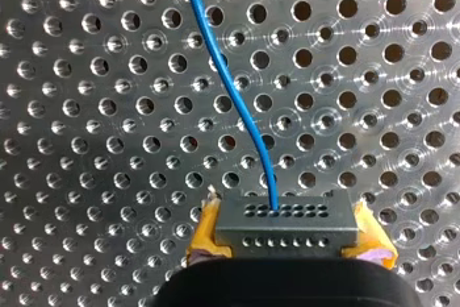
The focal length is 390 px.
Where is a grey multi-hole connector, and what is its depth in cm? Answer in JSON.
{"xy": [306, 231], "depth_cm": 12.1}
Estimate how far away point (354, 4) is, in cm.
17.3
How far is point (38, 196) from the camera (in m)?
0.226
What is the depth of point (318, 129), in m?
0.192
